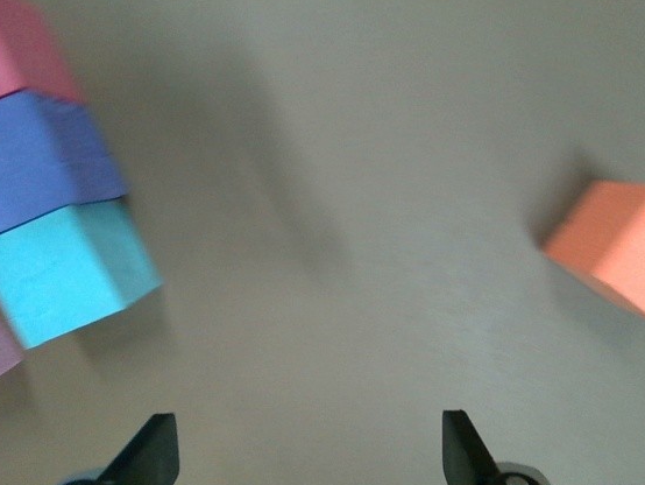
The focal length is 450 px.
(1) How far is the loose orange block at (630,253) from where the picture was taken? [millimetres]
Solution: 239
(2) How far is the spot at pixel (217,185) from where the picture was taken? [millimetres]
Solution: 290
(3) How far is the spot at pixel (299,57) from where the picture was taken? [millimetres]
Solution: 278
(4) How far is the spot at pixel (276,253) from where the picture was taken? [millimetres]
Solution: 297
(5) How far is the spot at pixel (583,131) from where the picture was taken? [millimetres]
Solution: 285
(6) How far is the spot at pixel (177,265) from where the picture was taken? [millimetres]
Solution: 298
